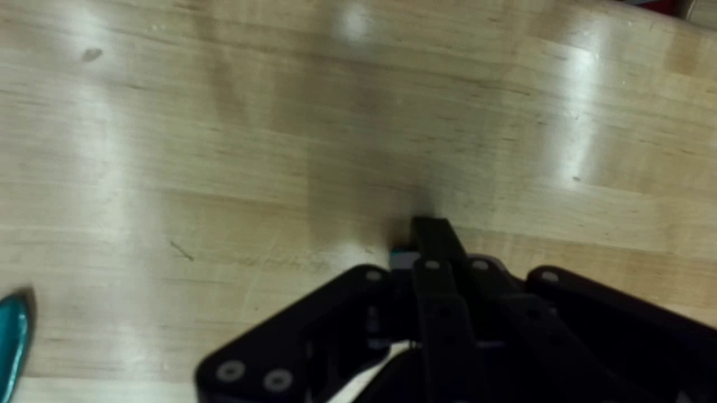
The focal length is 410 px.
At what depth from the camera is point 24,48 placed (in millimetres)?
129

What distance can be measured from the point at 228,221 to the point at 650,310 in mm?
134

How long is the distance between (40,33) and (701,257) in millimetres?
287

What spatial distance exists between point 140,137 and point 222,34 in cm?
4.5

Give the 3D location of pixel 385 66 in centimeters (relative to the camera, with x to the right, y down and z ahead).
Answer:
(1.0, -5.0, 15.1)

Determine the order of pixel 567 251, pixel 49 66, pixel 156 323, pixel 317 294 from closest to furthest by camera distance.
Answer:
pixel 317 294 < pixel 49 66 < pixel 156 323 < pixel 567 251

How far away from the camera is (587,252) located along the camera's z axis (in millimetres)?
187

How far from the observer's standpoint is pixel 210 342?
0.164 metres

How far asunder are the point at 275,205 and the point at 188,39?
0.209 ft

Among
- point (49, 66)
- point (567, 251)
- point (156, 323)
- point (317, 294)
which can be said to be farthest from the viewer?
point (567, 251)

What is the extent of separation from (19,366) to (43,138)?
0.278 ft

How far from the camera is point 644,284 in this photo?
19.8cm

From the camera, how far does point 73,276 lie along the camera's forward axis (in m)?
0.148

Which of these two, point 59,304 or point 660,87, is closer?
point 59,304

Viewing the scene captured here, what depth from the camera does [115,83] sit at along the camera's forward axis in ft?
0.445

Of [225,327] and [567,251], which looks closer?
[225,327]

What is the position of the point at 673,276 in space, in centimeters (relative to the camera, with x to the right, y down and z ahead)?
(15.3, 3.7, 20.0)

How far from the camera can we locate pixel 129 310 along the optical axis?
15.5cm

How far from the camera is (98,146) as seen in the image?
13.9 centimetres

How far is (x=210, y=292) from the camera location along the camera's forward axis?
15.9 centimetres

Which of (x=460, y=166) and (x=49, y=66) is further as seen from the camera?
(x=460, y=166)

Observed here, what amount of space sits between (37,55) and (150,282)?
0.083 meters

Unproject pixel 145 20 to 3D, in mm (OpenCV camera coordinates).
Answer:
(-69, -59, 133)
